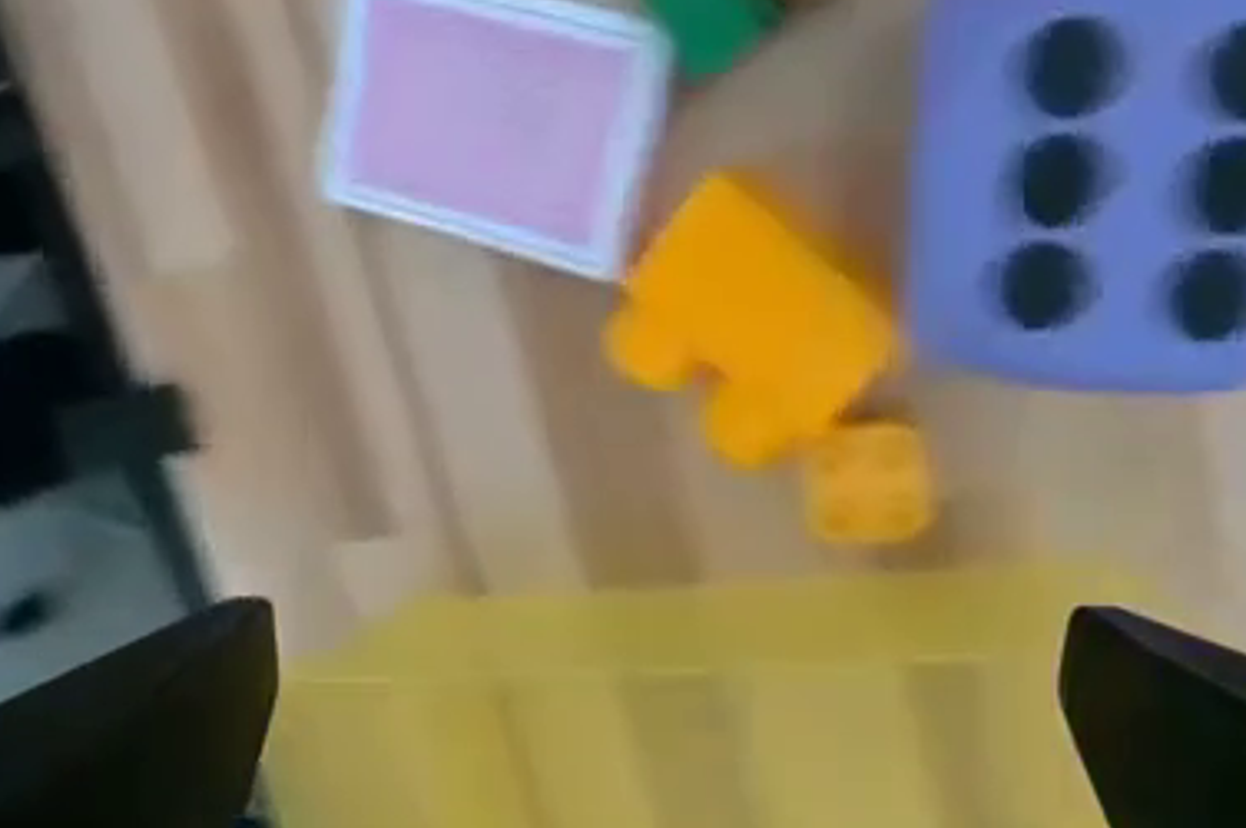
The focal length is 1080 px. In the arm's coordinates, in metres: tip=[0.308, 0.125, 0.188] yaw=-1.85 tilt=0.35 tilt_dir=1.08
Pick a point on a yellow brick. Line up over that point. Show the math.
Yellow brick: pixel (747, 309)
Where the gripper would land: (855, 353)
Error right in the image ≈ -0.027 m
Error up in the image ≈ 0.010 m
Image right, in the arm's axes = (cos(yaw), sin(yaw)) = (cos(-1.85), sin(-1.85)) = (-0.276, -0.961)
Image up, in the arm's axes = (-sin(yaw), cos(yaw)) = (0.961, -0.276)
Move = error right × image right + error up × image up = -0.027 × (-0.276, -0.961) + 0.010 × (0.961, -0.276) = (0.017, 0.023) m
New position = tip + move = (0.308, 0.125) + (0.017, 0.023) = (0.325, 0.148) m
Distance to move = √(0.017² + 0.023²) = 0.029 m
Lined up to begin with (within 0.02 m)? 0.029 ≥ 0.02, so no
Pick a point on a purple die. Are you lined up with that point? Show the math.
Purple die: pixel (1164, 87)
Where the gripper would land: (855, 353)
Error right in the image ≈ 0.052 m
Error up in the image ≈ 0.059 m
Image right, in the arm's axes = (cos(yaw), sin(yaw)) = (cos(-1.85), sin(-1.85)) = (-0.276, -0.961)
Image up, in the arm's axes = (-sin(yaw), cos(yaw)) = (0.961, -0.276)
Move = error right × image right + error up × image up = 0.052 × (-0.276, -0.961) + 0.059 × (0.961, -0.276) = (0.042, -0.066) m
New position = tip + move = (0.308, 0.125) + (0.042, -0.066) = (0.350, 0.059) m
Distance to move = √(0.042² + (-0.066)²) = 0.078 m
Lined up (within 0.02 m)? 0.078 ≥ 0.02, so no
